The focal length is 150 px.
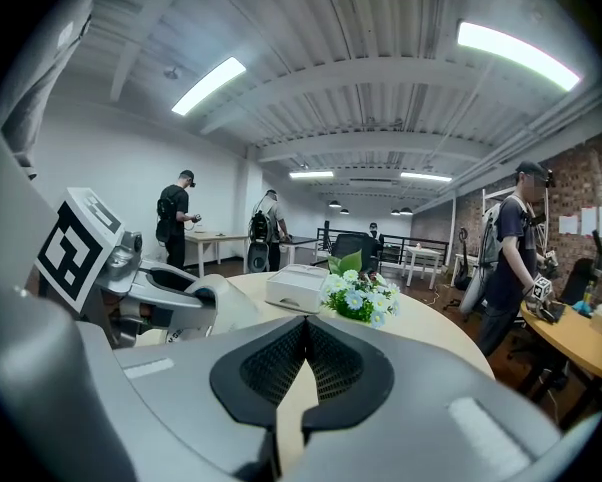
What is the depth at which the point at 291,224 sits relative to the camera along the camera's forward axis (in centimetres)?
546.7

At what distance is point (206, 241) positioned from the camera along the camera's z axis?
1958 millimetres

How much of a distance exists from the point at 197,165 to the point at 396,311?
11.412 ft

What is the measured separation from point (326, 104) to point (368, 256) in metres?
2.359

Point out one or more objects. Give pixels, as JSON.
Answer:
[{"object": "roll", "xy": [227, 306]}]

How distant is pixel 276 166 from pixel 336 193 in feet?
7.585

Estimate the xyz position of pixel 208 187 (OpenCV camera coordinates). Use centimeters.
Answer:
(-191.1, -110.3, 276.0)

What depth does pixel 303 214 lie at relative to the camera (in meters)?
5.776

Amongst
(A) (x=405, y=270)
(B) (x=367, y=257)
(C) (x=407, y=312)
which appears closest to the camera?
(C) (x=407, y=312)

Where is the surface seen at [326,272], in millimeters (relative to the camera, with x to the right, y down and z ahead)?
(112, 139, 649)

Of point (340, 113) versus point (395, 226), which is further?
point (395, 226)

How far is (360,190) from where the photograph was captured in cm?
481.8

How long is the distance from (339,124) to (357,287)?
3101 millimetres

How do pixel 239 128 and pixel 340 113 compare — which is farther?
pixel 239 128

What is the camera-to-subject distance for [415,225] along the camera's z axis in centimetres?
467.1

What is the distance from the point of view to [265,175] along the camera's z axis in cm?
404.7

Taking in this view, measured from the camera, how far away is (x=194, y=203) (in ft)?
8.355

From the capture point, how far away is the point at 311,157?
155.51 inches
